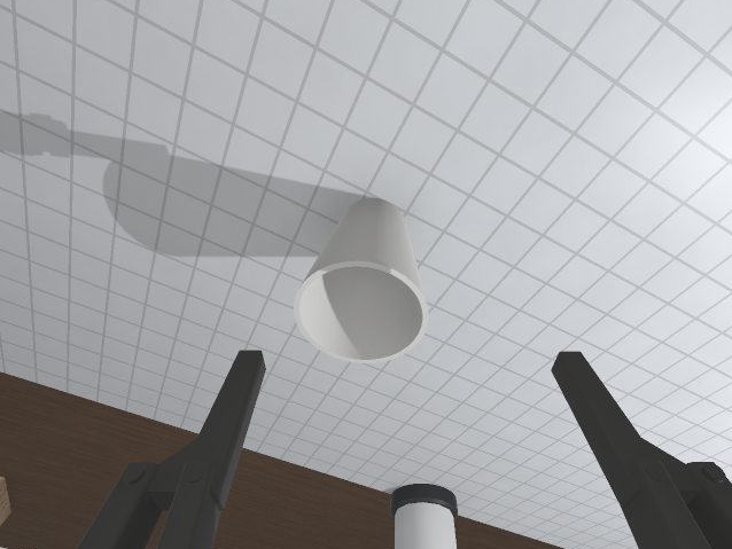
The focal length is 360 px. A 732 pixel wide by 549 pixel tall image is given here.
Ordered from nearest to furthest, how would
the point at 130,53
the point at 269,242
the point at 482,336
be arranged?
the point at 130,53 < the point at 269,242 < the point at 482,336

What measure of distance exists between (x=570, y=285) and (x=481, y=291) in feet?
0.225

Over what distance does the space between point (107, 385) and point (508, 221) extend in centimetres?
44.0

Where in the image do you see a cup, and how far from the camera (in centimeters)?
(364, 296), 24.0 centimeters

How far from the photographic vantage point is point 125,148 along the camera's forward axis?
245 millimetres

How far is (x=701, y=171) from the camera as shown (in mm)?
220

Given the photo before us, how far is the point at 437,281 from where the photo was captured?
28.6 centimetres

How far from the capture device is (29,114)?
0.780ft

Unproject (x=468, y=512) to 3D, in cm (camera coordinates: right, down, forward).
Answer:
(14.6, 33.7, 51.0)

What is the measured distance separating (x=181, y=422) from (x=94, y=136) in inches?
12.93

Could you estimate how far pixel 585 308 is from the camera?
28.9 centimetres

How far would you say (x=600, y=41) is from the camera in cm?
18.7

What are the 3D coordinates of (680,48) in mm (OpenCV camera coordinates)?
(169, -121, 185)

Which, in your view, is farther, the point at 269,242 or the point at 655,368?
the point at 655,368

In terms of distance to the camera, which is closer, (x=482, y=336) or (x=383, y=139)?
(x=383, y=139)

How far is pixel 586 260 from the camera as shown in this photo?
26.4cm

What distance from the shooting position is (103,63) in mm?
216

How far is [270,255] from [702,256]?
1.052 feet
